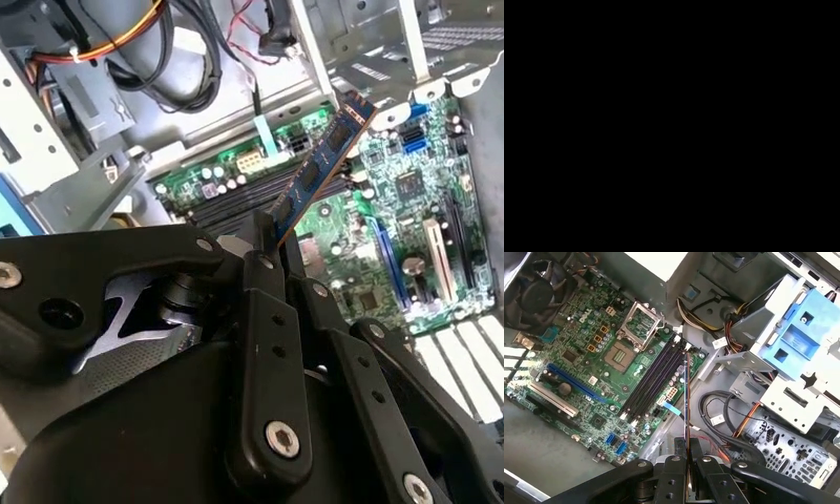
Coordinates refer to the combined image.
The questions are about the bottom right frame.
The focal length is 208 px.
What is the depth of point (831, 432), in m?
0.225
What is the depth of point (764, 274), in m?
0.253
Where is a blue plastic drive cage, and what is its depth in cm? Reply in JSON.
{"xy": [797, 338], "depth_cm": 20.3}
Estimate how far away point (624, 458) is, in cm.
35.1
